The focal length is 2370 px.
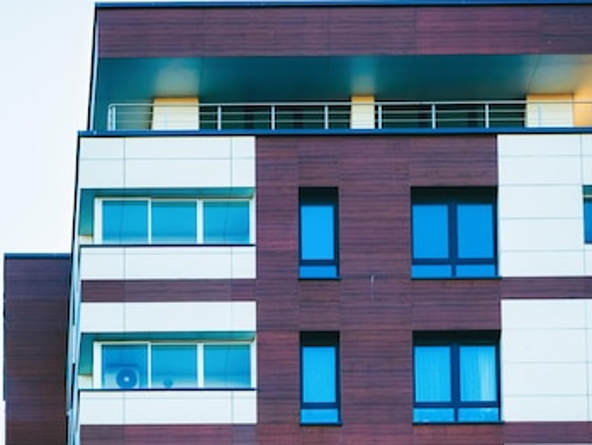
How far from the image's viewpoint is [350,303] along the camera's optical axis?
2221 inches

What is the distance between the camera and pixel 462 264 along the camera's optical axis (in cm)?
5695

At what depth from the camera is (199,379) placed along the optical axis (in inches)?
2218

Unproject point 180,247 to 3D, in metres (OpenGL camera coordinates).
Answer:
(-2.76, -0.59, -56.63)

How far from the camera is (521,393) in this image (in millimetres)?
55995

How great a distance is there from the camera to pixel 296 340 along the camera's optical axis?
56.2 meters

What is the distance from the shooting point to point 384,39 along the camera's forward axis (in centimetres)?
6002

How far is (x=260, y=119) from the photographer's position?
6196cm

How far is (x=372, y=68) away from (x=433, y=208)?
4.86 m

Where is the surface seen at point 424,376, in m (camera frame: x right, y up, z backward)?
(3.07, -3.65, -56.38)

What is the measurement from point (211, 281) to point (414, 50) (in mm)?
8393

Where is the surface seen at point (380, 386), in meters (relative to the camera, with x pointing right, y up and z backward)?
(2.01, -3.88, -56.07)

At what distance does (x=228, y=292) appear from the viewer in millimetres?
56372

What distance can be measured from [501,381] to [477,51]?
8.92 metres

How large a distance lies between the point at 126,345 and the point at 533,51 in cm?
1281

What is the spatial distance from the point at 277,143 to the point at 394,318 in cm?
512

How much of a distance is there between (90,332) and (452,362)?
28.3 feet

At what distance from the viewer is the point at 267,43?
60.1 m
